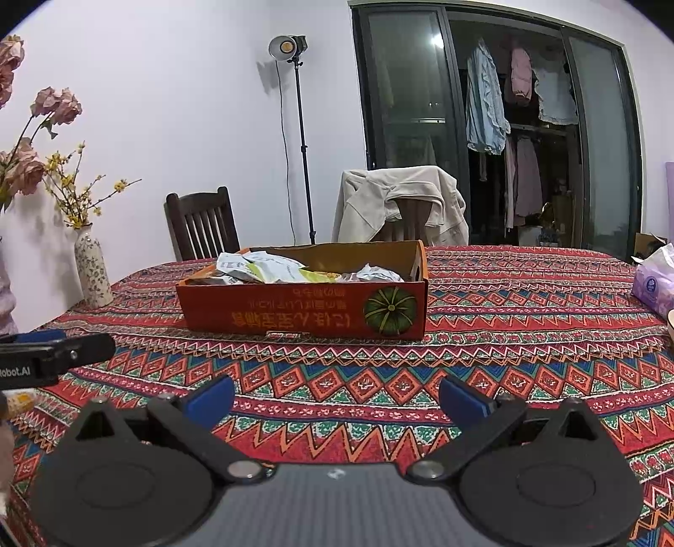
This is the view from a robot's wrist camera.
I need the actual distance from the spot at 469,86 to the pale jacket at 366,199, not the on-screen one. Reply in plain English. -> A string stretched from the spot at 469,86 to the pale jacket at 366,199 would measure 1.88 m.
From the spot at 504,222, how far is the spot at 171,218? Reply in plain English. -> As the crow flies, the spot at 504,222 to the spot at 171,218 is 3.09 m.
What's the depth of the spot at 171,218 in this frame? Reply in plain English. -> From where the picture was taken, the spot at 171,218 is about 0.95 m away.
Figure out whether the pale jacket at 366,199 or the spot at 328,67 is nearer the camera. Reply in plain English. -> Of the spot at 328,67 and the pale jacket at 366,199, the camera is closer to the pale jacket at 366,199.
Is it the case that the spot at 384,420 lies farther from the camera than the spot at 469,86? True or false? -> false
